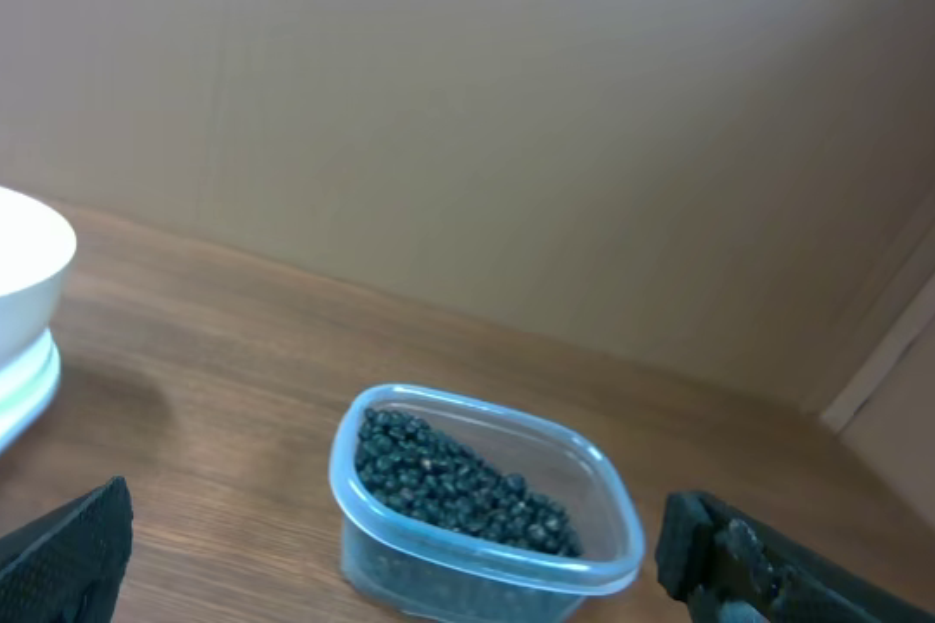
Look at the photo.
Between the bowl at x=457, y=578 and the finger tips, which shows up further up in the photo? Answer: the finger tips
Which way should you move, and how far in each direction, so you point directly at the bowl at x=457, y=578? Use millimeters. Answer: 24 mm to the right / 148 mm down
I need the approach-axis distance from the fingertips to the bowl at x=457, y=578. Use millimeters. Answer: 111 mm
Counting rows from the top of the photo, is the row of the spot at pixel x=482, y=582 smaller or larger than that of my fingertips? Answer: larger
